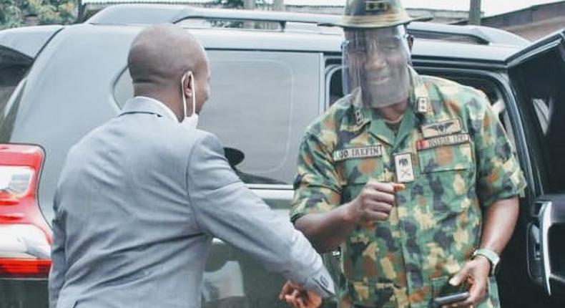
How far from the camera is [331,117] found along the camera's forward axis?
2.46m

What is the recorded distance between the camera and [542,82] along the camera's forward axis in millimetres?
3023

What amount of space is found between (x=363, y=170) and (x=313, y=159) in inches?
5.9

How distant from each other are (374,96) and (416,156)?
8.3 inches

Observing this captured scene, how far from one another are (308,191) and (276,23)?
1.21 m

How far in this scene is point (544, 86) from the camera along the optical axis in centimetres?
303

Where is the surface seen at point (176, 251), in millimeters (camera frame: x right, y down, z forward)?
(-240, 220, 1896)

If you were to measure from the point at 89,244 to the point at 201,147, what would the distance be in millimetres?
338

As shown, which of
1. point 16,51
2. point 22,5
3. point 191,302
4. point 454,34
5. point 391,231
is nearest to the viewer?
point 191,302

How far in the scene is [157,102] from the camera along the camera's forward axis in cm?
197

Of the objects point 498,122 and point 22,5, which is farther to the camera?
point 22,5

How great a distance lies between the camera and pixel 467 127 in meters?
2.37

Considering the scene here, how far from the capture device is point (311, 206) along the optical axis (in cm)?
237

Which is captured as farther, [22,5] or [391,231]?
[22,5]

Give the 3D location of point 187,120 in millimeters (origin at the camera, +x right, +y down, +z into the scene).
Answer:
(-228, -80, 2012)

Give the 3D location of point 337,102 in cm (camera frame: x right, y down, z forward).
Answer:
(17, -15, 251)

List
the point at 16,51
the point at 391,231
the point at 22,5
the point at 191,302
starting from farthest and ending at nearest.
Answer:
the point at 22,5, the point at 16,51, the point at 391,231, the point at 191,302

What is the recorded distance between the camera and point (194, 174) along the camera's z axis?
6.09ft

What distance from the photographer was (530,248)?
2.98m

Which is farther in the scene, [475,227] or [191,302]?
[475,227]

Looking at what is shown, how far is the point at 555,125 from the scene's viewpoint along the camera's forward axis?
309 cm

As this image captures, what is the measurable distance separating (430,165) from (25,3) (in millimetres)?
15138

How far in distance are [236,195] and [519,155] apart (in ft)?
5.45
